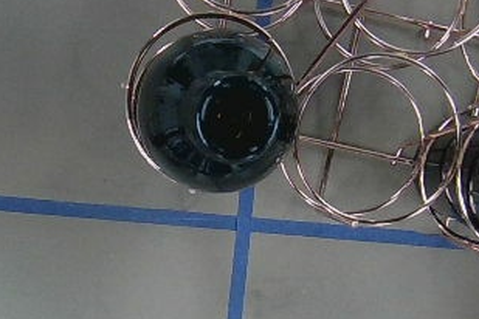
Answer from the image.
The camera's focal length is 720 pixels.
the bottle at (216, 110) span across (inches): 3
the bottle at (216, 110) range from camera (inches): 8
